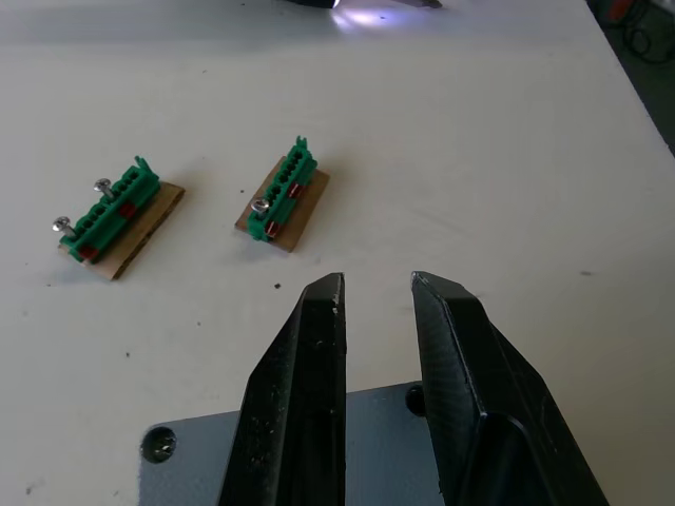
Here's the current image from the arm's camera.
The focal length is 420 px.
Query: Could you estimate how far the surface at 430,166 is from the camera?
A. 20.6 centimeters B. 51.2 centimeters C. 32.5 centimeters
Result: A
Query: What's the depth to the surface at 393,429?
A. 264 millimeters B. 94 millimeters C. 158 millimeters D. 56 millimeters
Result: B
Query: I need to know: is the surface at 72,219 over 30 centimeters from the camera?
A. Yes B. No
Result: B
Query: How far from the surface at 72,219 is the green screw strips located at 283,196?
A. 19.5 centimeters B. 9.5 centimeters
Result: B
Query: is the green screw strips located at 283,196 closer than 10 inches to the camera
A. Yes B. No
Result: A
